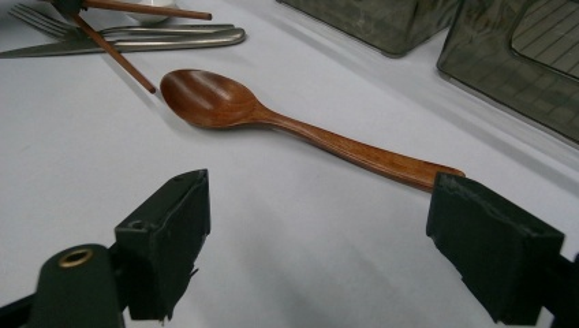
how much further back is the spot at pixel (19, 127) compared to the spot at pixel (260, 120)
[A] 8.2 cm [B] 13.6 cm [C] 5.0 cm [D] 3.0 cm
D
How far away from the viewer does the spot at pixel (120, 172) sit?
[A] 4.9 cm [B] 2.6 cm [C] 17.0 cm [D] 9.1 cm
C
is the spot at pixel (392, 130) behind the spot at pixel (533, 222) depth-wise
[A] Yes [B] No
A
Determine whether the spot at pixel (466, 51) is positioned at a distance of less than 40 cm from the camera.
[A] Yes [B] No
A
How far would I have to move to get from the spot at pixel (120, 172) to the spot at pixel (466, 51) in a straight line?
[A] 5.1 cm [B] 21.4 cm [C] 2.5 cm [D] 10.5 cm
B
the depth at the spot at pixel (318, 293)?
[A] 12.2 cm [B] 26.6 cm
A
